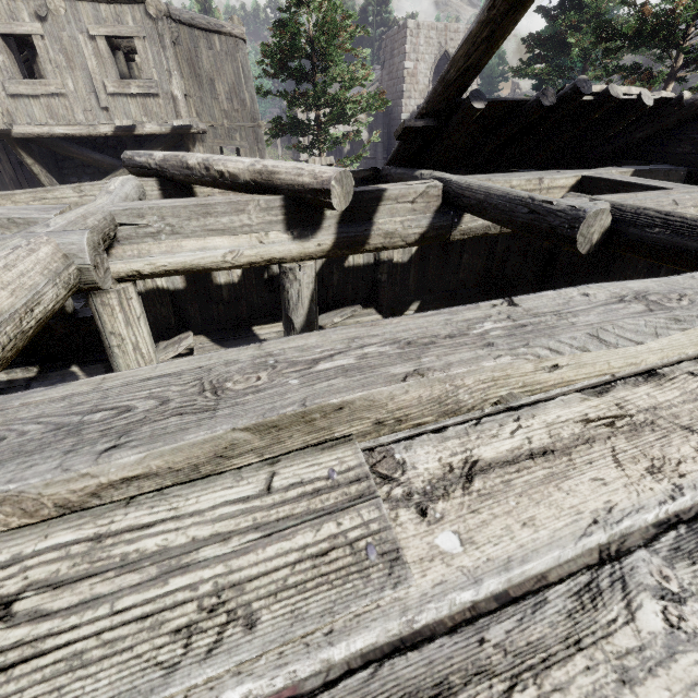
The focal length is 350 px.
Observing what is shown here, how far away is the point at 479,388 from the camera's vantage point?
108 centimetres

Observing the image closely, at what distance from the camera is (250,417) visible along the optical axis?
2.84 feet

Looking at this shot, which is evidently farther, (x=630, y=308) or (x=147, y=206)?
(x=147, y=206)

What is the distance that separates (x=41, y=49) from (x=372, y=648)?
1413 centimetres

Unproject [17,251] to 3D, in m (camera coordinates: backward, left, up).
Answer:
(-2.08, 1.97, 0.58)

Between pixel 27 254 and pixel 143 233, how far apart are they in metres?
2.09

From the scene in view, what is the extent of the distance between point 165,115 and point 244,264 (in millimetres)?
9021

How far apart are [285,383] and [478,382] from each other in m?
0.58

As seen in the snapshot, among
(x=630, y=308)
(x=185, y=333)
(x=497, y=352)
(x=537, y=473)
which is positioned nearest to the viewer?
(x=537, y=473)

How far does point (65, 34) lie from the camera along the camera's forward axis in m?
8.95

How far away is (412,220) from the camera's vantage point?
4.97 metres

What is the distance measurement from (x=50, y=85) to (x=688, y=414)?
556 inches

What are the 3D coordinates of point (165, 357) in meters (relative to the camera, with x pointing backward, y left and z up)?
(-6.78, 3.57, -0.16)

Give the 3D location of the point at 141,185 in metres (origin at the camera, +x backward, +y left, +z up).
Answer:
(-5.66, 3.37, 2.64)

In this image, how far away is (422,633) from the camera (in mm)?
586

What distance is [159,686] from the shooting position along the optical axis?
0.52 m

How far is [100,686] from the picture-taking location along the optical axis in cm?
52

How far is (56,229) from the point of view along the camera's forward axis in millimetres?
2785

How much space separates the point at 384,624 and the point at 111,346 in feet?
16.4

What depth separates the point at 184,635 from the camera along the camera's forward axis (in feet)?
1.87

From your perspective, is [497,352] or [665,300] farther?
[665,300]

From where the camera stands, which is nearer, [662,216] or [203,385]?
[203,385]

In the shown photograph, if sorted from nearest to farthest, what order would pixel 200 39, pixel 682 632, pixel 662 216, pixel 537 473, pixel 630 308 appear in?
pixel 682 632 < pixel 537 473 < pixel 630 308 < pixel 662 216 < pixel 200 39
